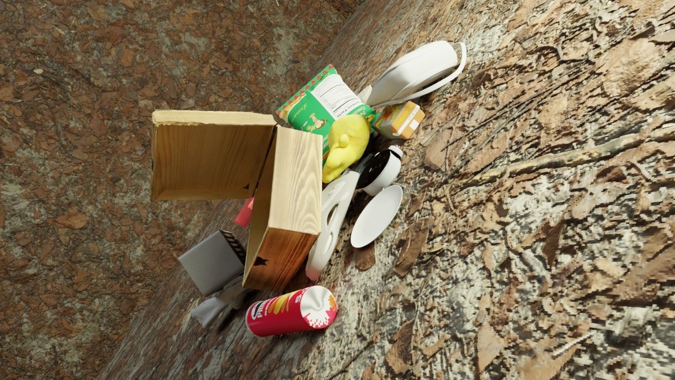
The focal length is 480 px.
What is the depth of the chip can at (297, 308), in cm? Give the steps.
Opposite edges: (245, 322), (336, 303)
True size across the view ≈ 16.3 cm
Size in the image = √((336 - 245)² + (322 - 303)²) = 93 px
Distance from the camera = focal length · true size / size in the image = 480 · 16.3 / 93 = 84.1 cm
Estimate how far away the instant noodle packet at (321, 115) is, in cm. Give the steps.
Opposite edges: (322, 69), (372, 124)
True size across the view ≈ 19.0 cm
Size in the image = √((372 - 322)² + (124 - 69)²) = 74 px
Distance from the camera = focal length · true size / size in the image = 480 · 19.0 / 74 = 123.2 cm
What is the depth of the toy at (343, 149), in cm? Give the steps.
Opposite edges: (349, 114), (334, 180)
True size across the view ≈ 14.9 cm
Size in the image = √((349 - 334)² + (180 - 114)²) = 68 px
Distance from the camera = focal length · true size / size in the image = 480 · 14.9 / 68 = 105.2 cm
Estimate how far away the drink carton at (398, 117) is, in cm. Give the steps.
Opposite edges: (412, 101), (385, 138)
True size across the view ≈ 9.8 cm
Size in the image = √((412 - 385)² + (138 - 101)²) = 46 px
Distance from the camera = focal length · true size / size in the image = 480 · 9.8 / 46 = 102.3 cm
